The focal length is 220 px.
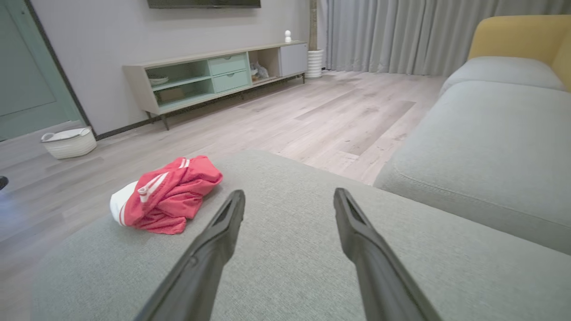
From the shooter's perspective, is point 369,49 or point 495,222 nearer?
point 495,222

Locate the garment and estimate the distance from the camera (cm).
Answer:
(167, 196), 35.4 cm

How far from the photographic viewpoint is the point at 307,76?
10.573 feet

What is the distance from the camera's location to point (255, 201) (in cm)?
38.5

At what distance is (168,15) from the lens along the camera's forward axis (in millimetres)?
1856

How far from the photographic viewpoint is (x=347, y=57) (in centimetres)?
351.0

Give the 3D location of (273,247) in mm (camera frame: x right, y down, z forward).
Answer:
(-17, 92, 296)

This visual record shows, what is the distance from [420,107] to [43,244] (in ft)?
8.29

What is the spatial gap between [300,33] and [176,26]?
1.80 m

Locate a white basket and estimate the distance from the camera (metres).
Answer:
(69, 142), 1.490 metres

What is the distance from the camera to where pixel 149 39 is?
71.46 inches

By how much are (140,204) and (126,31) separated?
2076 millimetres

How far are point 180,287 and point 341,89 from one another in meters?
2.81

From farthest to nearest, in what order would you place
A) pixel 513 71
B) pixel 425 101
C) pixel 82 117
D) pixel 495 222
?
pixel 425 101 → pixel 82 117 → pixel 513 71 → pixel 495 222

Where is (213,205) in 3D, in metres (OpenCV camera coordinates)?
(-0.128, 0.048, 0.389)

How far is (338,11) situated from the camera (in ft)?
10.79

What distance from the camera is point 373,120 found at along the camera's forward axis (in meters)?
1.69

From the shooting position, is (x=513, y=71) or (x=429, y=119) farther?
(x=513, y=71)

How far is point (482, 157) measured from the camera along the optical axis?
0.48m
